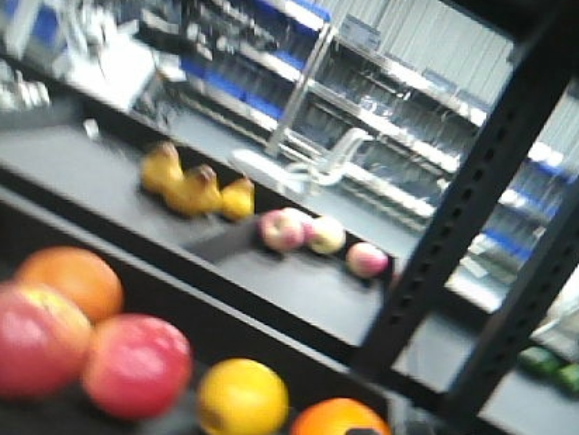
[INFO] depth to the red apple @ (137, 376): 584 mm
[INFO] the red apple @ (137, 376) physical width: 85 mm
